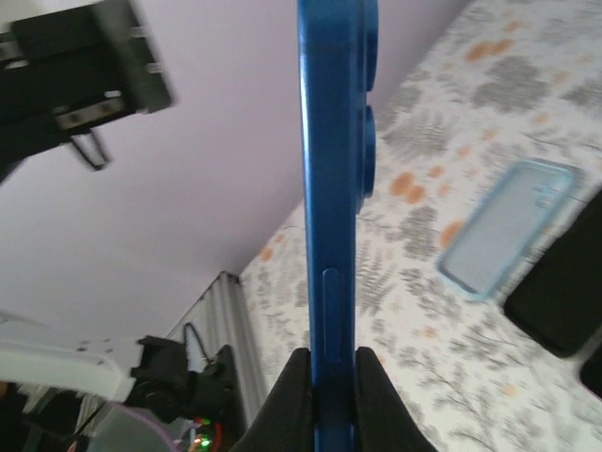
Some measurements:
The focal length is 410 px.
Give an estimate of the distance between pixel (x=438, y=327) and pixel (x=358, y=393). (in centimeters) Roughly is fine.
roughly 36 centimeters
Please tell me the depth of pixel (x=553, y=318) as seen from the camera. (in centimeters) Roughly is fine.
I'd say 31 centimeters.
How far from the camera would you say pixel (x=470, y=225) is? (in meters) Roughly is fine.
0.42 meters or so.
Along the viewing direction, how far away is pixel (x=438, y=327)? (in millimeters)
Maybe 395 millimeters.
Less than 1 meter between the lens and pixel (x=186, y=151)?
yes
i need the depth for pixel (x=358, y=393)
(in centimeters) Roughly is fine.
It's roughly 7 centimeters from the lens.
